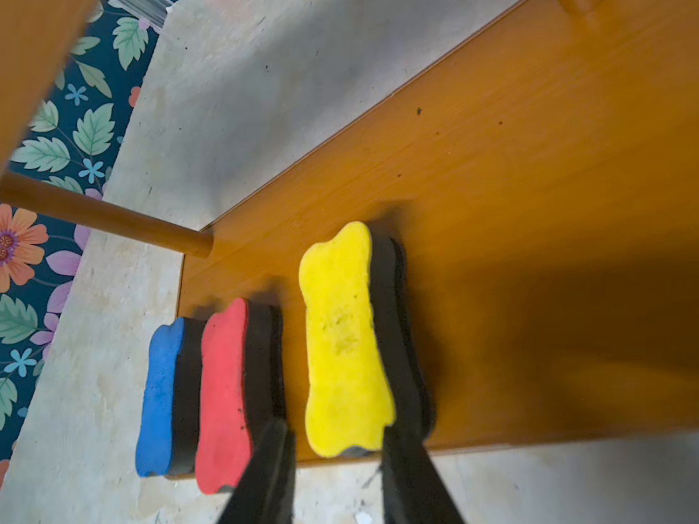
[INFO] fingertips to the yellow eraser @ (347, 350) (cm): 4
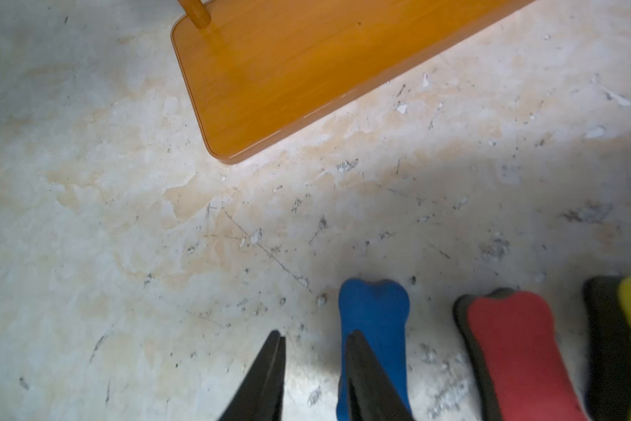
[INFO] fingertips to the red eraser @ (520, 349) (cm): 10
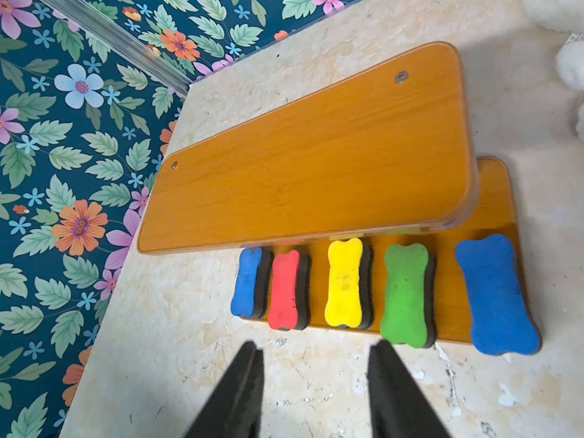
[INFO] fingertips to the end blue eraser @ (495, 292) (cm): 17
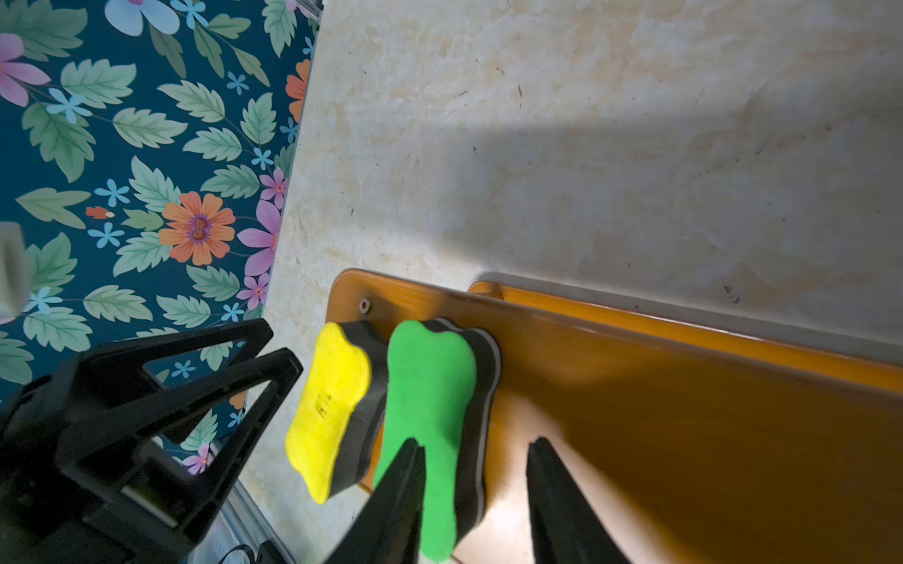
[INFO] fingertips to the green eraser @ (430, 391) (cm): 2
